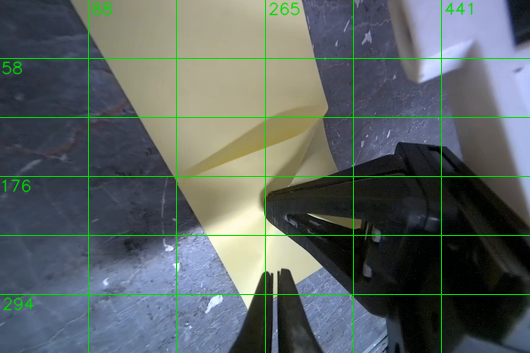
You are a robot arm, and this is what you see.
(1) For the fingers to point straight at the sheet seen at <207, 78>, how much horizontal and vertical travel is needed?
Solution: left 0.031 m, then up 0.081 m
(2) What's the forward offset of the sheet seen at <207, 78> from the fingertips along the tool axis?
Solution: 0.043 m
